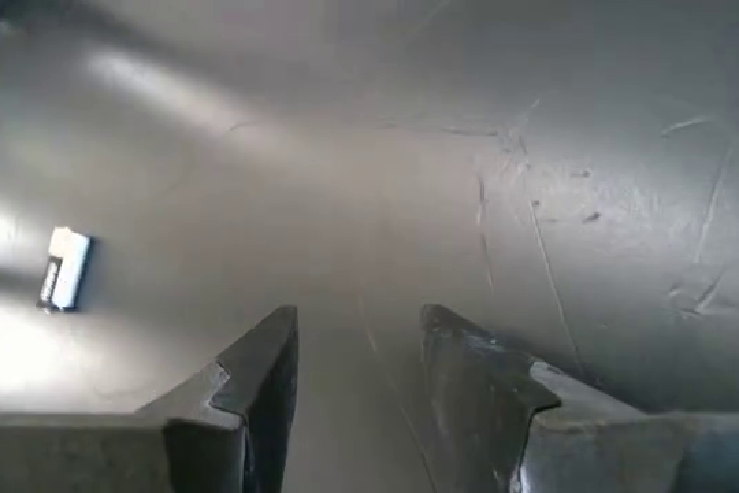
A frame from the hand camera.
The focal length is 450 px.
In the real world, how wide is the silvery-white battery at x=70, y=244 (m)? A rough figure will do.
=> 0.02 metres.
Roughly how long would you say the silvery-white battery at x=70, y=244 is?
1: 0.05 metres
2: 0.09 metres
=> 1: 0.05 metres
